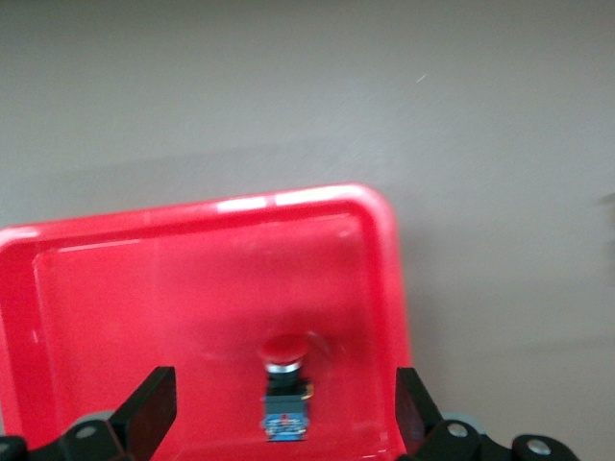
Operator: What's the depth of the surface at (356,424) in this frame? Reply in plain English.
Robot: The surface at (356,424) has a depth from the camera of 32.5 centimeters.
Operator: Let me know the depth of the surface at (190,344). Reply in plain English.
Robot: The surface at (190,344) lies at roughly 32.2 centimeters from the camera.
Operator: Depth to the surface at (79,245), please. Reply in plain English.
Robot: Relative to the camera, the surface at (79,245) sits at a depth of 31.4 centimeters.
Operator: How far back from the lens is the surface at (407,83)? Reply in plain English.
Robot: The camera sees the surface at (407,83) at a depth of 30.6 centimeters.
